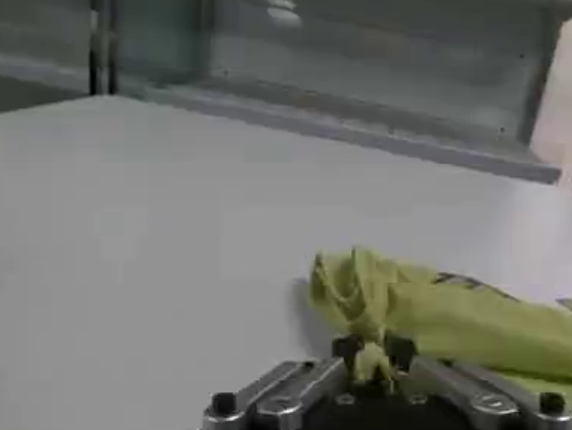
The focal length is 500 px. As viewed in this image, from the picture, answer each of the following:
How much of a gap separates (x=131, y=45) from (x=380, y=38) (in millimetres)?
624

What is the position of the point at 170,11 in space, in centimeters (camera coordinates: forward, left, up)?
(121.1, 26.6, 47.6)

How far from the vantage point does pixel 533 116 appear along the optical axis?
120.7cm

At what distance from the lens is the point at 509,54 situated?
4.111 feet

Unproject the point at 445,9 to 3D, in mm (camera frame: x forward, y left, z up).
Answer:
(1249, -410, 527)

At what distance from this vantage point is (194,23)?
1337 millimetres

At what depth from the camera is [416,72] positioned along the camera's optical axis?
1.31 metres

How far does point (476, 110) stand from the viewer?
128.6cm

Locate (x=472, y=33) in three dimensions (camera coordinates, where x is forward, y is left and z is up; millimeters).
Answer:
(1255, -486, 472)

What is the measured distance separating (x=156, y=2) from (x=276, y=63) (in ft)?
1.14

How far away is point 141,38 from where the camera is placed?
110.4cm

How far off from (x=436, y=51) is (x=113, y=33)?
78.7 cm

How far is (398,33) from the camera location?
4.242 ft

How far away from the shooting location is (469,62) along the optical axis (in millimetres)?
1284

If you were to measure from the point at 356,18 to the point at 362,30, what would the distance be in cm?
3.4

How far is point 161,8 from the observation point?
1.18 meters
